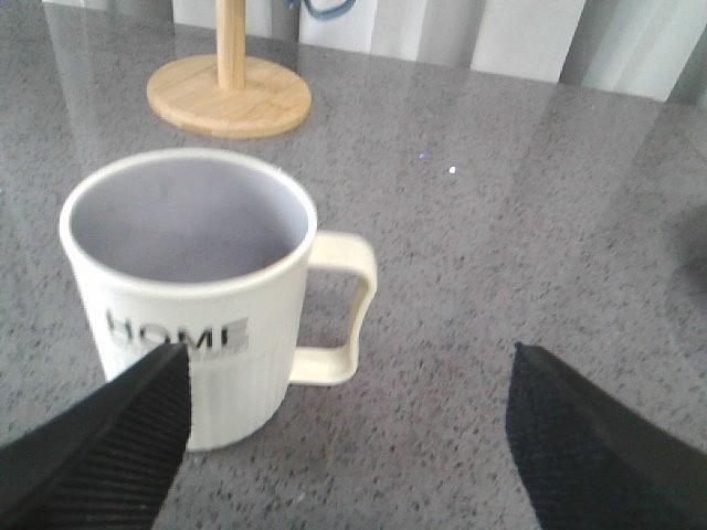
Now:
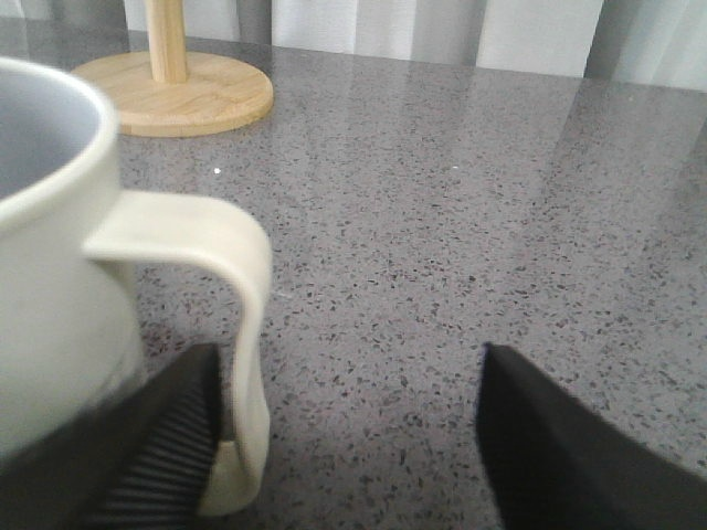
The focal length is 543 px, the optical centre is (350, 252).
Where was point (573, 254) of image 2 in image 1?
[531, 242]
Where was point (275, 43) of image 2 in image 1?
[303, 41]
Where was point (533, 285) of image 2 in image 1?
[502, 263]
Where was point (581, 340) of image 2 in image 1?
[530, 301]
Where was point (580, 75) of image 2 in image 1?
[555, 80]
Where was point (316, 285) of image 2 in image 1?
hidden
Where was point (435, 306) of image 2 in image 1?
[439, 276]
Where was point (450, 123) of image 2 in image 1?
[449, 128]
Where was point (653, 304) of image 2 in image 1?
[579, 278]
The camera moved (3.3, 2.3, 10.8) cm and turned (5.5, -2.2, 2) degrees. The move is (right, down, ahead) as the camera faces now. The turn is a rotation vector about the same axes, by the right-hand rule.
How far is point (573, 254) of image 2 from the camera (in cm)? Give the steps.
In image 1: (531, 242)
Lens distortion: small
Corrected for the turn = (531, 242) rotated by (-5.5, 2.2, -2) degrees = (555, 288)
Shift in y = 288 - 254 = 34 px
Pixels from centre = 288 - 252 = 36 px
Depth = (focal length · move down - pixels from centre · move ahead) / shift = (543 · 2.3 - 36 · 10.8) / 34 = (1248.9 - 388.8) / 34 = 860.1 / 34 = 25.3 cm
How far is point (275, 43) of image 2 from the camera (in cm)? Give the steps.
In image 1: (303, 41)
Lens distortion: small
Corrected for the turn = (303, 41) rotated by (-5.5, 2.2, -2) degrees = (319, 101)
Shift in y = 101 - 43 = 58 px
Pixels from centre = 101 - 252 = -151 px
Depth = (focal length · move down - pixels from centre · move ahead) / shift = (543 · 2.3 - (-151) · 10.8) / 58 = (1248.9 - (-1630.8)) / 58 = 2879.7 / 58 = 49.6 cm
